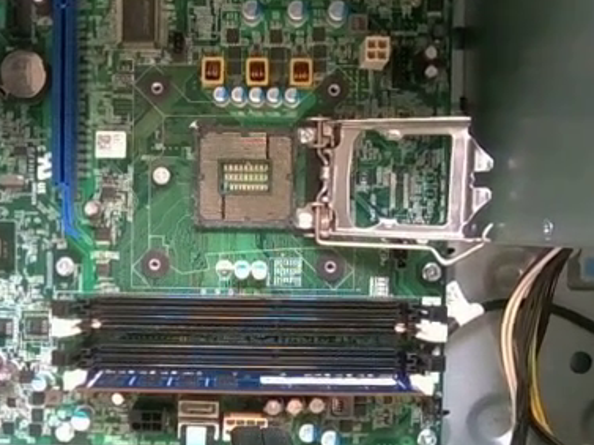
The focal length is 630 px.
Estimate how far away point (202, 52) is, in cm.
26.6
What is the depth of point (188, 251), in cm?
27.0
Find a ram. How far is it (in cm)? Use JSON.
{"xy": [248, 381], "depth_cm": 25.0}
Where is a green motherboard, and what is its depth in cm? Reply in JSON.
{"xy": [169, 106], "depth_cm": 26.8}
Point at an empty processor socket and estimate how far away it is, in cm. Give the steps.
Position in the image: (240, 172)
Edge pixels: (244, 131), (244, 226)
Apparent size = 226 − 131 = 95 px
Real size ≈ 4.0 cm
Distance from the camera = focal length × real size / apparent size = 630 × 4.0 / 95 = 26.5 cm
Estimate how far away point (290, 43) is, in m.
0.265
